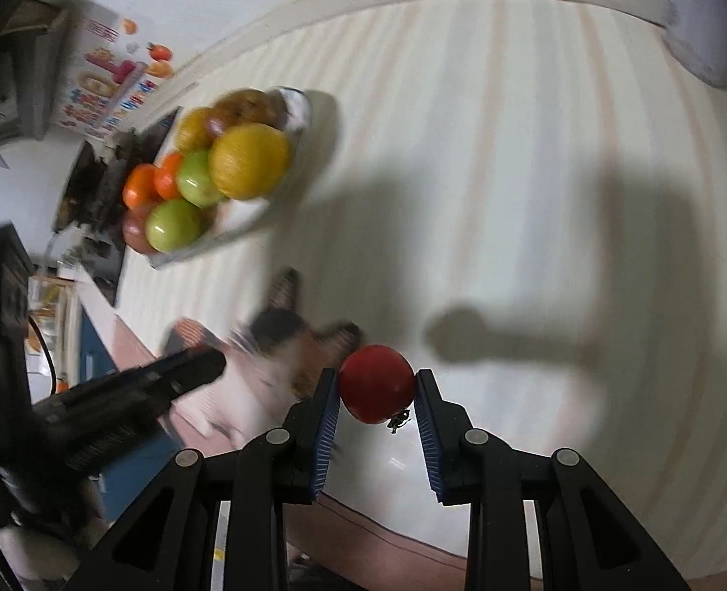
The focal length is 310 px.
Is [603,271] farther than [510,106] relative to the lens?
No

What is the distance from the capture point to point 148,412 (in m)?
0.095

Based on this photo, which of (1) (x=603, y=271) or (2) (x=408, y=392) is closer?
(2) (x=408, y=392)

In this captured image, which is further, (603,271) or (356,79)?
(356,79)

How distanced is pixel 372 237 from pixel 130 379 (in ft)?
0.584

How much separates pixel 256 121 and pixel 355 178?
10.6 centimetres

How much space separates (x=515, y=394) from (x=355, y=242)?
13.6 cm

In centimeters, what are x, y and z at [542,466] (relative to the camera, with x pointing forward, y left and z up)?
(5.9, -4.5, -4.3)

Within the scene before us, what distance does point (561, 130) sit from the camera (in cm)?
14.6

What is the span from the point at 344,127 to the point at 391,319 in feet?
0.526

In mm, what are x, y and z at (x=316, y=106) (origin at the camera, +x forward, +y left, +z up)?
(246, 45, 175)

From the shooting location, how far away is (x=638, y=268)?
118 mm

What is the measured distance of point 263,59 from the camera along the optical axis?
32.0cm

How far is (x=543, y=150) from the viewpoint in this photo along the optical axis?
15.1 cm

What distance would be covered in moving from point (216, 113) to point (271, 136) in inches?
3.21

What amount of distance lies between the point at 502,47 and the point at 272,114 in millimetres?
203

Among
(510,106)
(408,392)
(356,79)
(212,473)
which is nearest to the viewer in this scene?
(212,473)

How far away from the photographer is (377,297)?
0.624 feet

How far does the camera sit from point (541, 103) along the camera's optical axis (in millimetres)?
153

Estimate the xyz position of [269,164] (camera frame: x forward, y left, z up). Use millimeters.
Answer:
(195, 66, 91)

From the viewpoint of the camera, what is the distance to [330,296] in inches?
8.13

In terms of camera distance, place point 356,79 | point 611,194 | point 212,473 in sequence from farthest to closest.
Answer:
point 356,79 → point 611,194 → point 212,473

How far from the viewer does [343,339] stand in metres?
0.197
